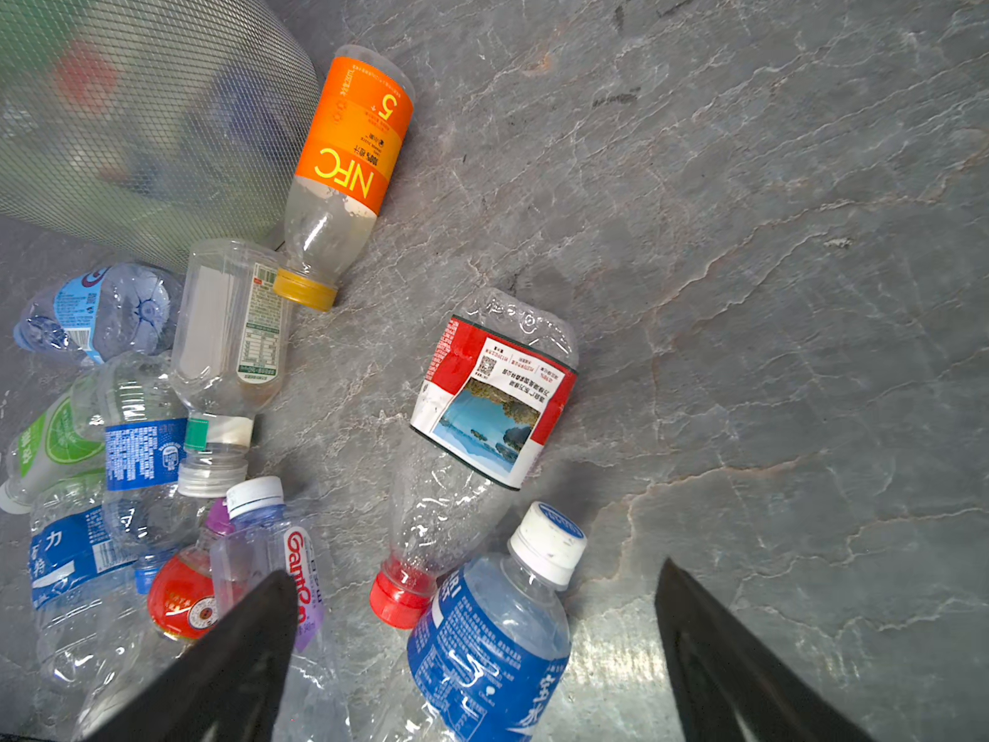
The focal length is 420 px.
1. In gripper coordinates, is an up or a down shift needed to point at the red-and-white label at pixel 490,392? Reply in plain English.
In the gripper's own frame, the vertical direction toward the red-and-white label at pixel 490,392 is down.
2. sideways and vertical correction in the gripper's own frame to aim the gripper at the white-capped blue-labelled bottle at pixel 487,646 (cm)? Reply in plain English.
The sideways and vertical offset from the gripper's axis to the white-capped blue-labelled bottle at pixel 487,646 is 0.6 cm right and 9.4 cm down.
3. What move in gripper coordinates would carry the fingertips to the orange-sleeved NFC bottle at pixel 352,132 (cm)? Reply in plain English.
In the tool frame, the offset from the fingertips to the orange-sleeved NFC bottle at pixel 352,132 is 7.5 cm left, 8.3 cm up and 23.7 cm forward.
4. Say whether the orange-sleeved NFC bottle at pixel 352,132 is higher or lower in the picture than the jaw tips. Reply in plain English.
In the picture, the orange-sleeved NFC bottle at pixel 352,132 appears higher than the jaw tips.
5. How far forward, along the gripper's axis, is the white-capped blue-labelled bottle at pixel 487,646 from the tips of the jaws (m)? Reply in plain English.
The white-capped blue-labelled bottle at pixel 487,646 lies ahead of the gripper tips, along the gripper axis, by 0.043 m.
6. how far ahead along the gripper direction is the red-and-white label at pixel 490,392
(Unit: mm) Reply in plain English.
Ignoring sideways offset, the red-and-white label at pixel 490,392 is ahead of the fingertips along the approach axis by 122 mm.
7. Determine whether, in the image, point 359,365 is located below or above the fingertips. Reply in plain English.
In the image, point 359,365 is above the fingertips.
